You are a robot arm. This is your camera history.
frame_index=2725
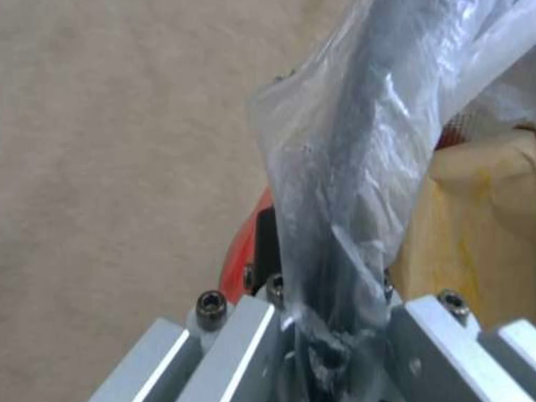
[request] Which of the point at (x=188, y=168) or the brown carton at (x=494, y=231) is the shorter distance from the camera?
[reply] The brown carton at (x=494, y=231).
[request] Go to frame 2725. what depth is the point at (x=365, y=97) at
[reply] 0.092 meters.
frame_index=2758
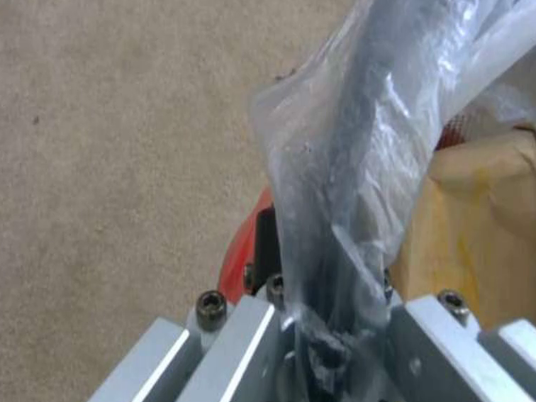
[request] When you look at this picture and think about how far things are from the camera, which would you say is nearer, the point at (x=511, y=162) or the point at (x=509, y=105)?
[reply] The point at (x=511, y=162).
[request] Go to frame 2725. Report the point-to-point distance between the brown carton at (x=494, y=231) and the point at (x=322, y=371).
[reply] 0.097 meters.
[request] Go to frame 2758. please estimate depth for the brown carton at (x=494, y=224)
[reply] 0.141 meters.
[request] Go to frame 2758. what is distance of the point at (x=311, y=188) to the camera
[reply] 0.096 meters.
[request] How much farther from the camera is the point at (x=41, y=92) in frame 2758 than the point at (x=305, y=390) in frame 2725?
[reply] 0.385 meters.
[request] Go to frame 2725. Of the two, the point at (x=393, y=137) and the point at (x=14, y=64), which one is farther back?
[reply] The point at (x=14, y=64).
